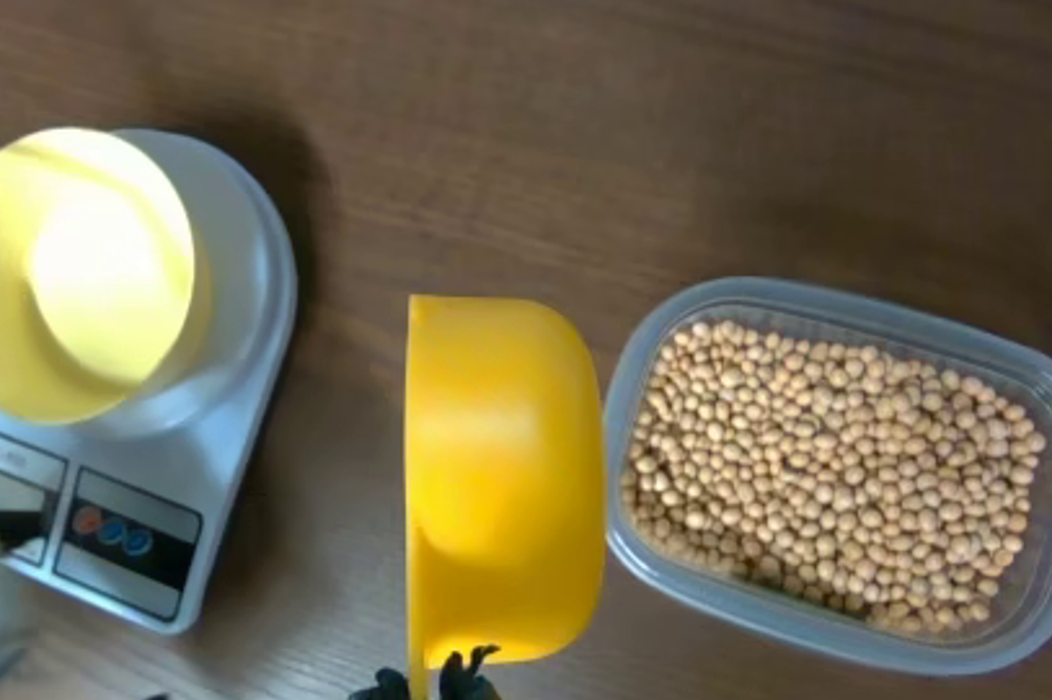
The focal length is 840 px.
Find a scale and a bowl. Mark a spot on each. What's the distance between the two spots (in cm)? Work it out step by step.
Scale: pixel (127, 476), depth ≈ 38.9 cm
Bowl: pixel (787, 308), depth ≈ 29.9 cm
Gap in the image plane ≈ 27.2 cm
Depth gap = 38.9 − 29.9 = 9.0 cm
Total distance = √(gap in the image plane² + depth gap²) = √(27.2² + 9.0²) = 28.7 cm
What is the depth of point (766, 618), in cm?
28.9
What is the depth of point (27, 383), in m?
0.36
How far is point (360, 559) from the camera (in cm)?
39.0
